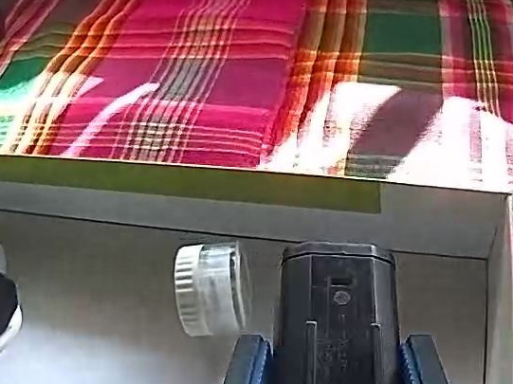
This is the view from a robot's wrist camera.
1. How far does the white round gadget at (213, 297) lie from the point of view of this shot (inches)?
6.2 in
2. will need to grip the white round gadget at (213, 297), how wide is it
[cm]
2.1 cm
